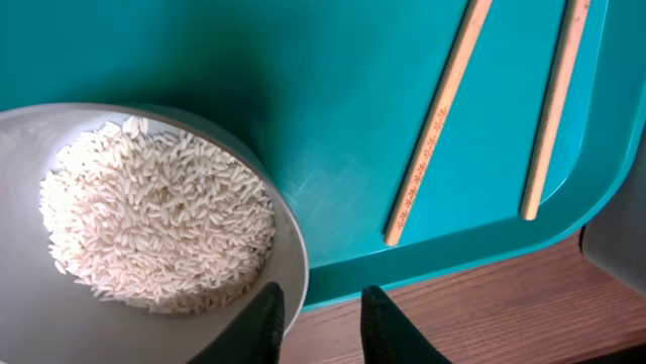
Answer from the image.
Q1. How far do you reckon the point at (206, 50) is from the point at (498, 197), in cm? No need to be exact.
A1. 16

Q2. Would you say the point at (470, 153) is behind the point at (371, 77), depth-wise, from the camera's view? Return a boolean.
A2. True

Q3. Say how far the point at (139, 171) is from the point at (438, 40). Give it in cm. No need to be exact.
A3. 13

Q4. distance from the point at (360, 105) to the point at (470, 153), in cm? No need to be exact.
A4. 6

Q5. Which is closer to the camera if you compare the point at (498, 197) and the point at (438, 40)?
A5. point at (438, 40)

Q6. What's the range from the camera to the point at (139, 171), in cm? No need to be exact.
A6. 13

